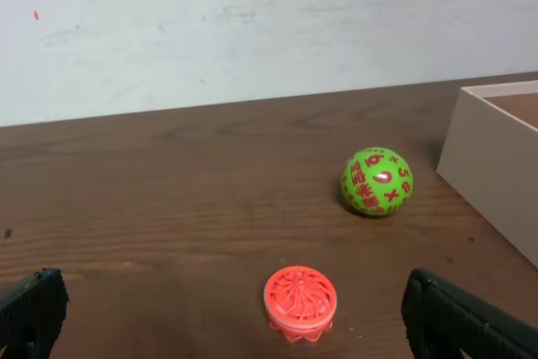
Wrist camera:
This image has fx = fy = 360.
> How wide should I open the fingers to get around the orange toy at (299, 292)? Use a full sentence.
The physical width of the orange toy at (299, 292) comes out to 0.05 metres.
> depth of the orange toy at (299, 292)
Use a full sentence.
Relative to the camera, the orange toy at (299, 292) sits at a depth of 0.26 metres.
